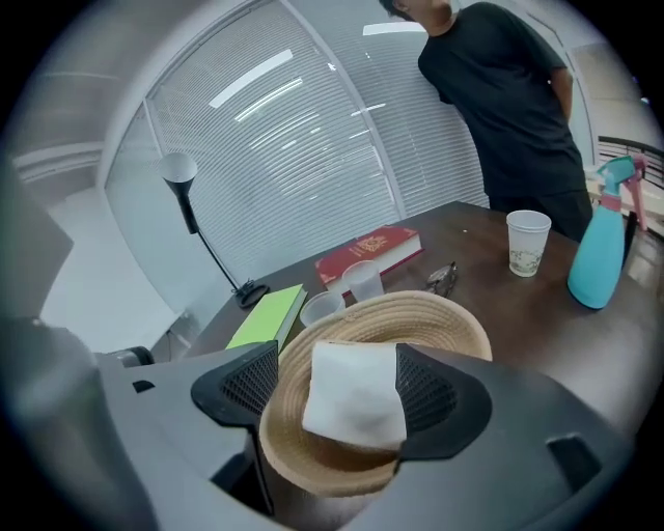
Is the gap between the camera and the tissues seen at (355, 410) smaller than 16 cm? yep
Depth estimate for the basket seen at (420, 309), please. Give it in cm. 15.0
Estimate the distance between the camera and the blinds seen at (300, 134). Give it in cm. 56.6
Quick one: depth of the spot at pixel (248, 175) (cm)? 64.9
